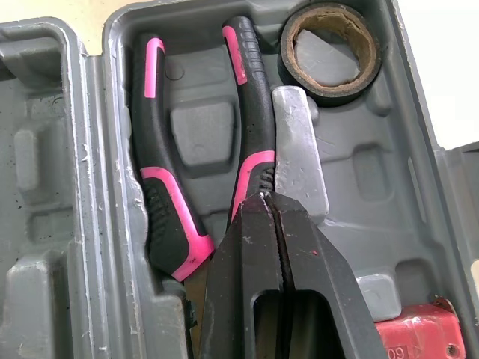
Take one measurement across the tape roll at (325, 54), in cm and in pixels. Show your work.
Physical span ≈ 4.1 cm
Endpoints: (281, 54), (379, 54)
Span in the image = 379 - 281 = 98 px
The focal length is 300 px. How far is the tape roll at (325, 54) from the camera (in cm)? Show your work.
Depth = focal length × physical span / span in the image = 300 × 4.1 / 98 = 12.6 cm
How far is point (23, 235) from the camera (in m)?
0.117
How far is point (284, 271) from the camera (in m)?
0.063
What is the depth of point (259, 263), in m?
0.062
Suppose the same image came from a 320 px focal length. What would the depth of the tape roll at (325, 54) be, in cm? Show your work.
Depth = focal length × physical span / span in the image = 320 × 4.1 / 98 = 13.4 cm
